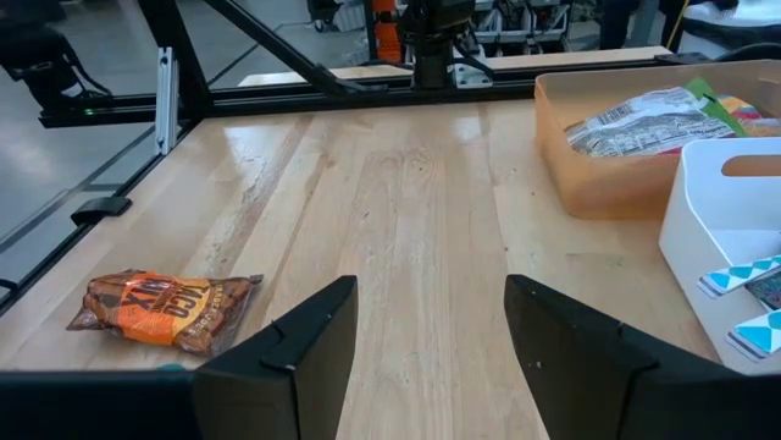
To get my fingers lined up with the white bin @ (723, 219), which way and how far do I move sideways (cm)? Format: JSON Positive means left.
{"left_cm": -25.0}
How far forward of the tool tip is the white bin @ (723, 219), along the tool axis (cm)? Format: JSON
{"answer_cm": 19.5}
